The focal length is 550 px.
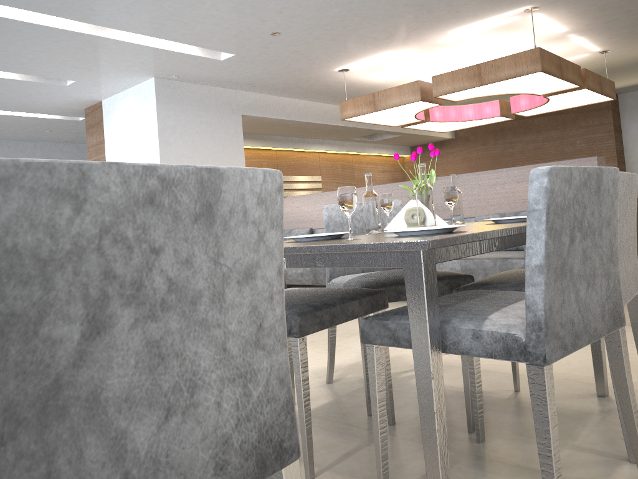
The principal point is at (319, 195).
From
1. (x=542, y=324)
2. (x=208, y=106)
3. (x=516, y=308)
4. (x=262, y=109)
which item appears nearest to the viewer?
(x=542, y=324)

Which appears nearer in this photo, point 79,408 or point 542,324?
point 79,408

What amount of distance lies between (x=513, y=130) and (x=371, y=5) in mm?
6682

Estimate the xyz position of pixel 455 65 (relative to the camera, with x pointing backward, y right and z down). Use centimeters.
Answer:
(-691, 172, -163)

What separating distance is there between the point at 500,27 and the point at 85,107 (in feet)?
17.7

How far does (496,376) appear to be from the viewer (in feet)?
7.40

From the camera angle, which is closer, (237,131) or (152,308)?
(152,308)

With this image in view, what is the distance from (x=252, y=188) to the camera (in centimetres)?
66

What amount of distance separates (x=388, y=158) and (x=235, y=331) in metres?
11.3

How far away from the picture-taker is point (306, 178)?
9.85m

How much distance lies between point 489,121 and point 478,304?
6.95 meters

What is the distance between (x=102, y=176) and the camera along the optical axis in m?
0.50

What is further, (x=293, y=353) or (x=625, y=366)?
(x=293, y=353)

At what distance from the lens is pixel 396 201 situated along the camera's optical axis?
8.16ft

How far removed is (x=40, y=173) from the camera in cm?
46

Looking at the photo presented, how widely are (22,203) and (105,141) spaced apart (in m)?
7.20

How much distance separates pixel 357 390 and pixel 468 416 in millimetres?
611

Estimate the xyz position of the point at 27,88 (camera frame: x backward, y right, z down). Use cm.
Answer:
(-635, -336, -124)

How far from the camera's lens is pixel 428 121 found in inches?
288

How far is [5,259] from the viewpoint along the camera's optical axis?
44cm

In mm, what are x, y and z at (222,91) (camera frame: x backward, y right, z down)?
(-7028, -1236, -1327)

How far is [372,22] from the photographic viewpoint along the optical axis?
5.14 meters

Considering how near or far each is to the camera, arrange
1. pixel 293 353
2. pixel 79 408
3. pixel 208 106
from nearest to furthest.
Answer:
pixel 79 408 < pixel 293 353 < pixel 208 106
